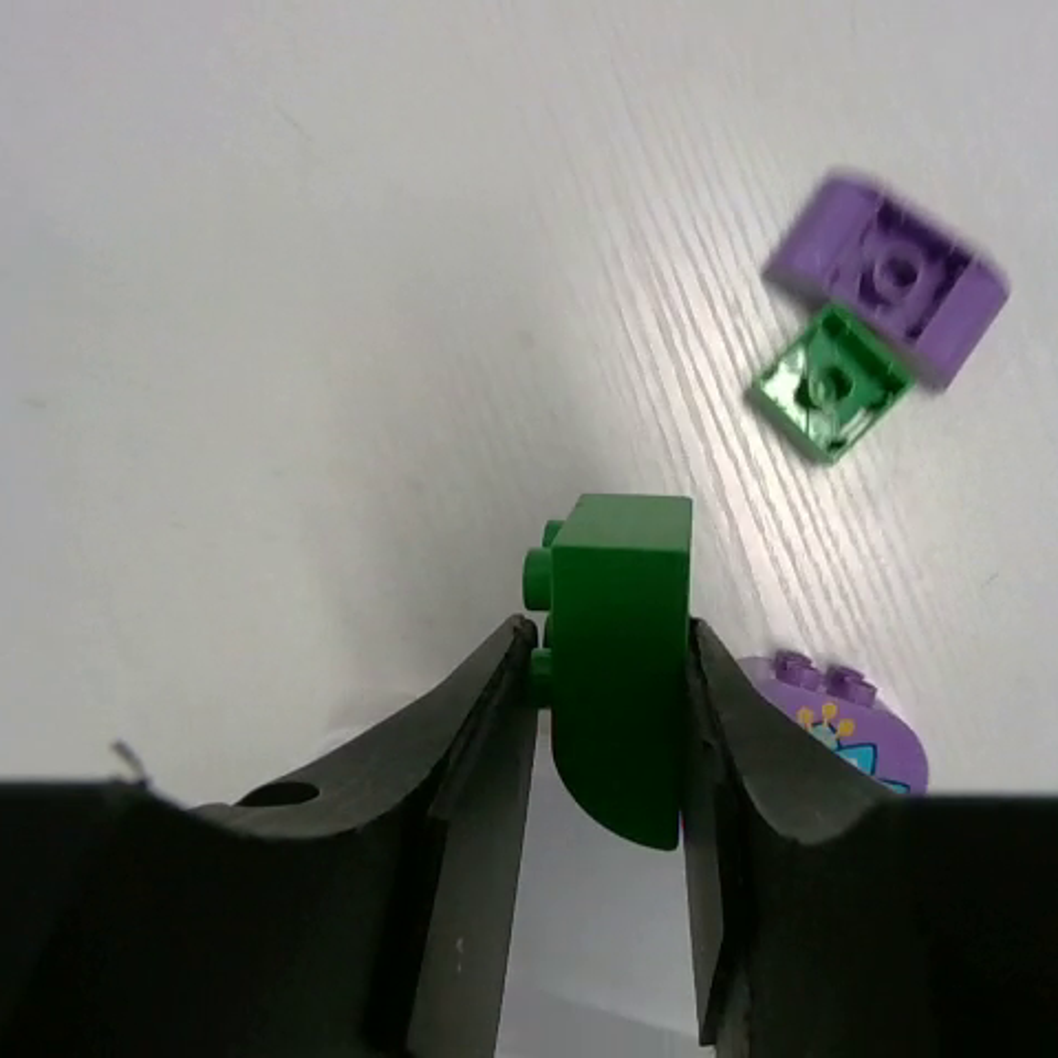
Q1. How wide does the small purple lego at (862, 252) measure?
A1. My estimate is 3.2cm.

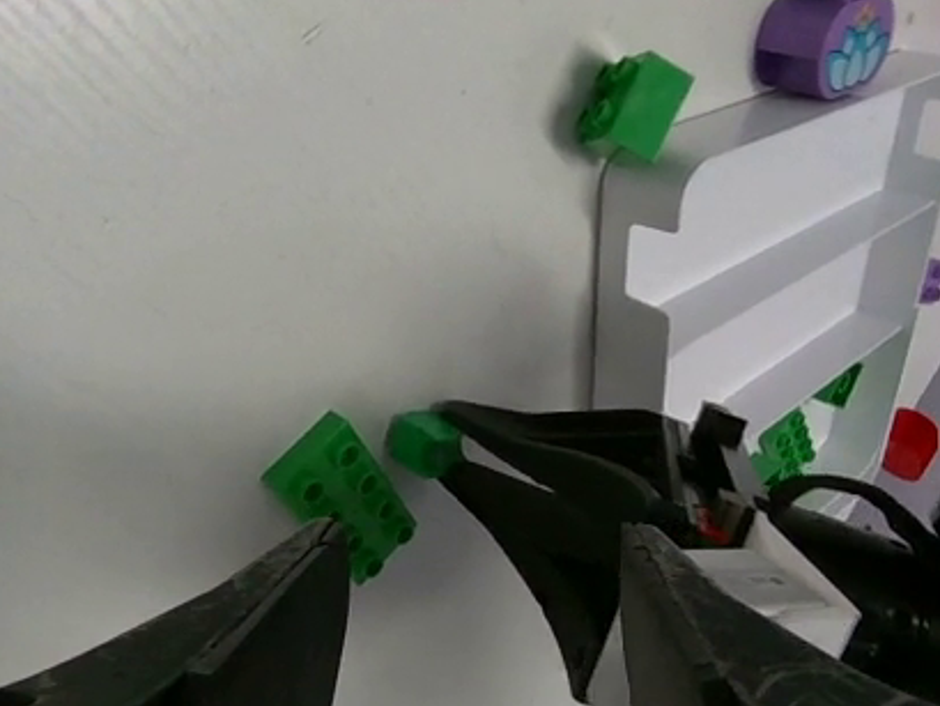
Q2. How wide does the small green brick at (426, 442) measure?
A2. My estimate is 2.6cm.

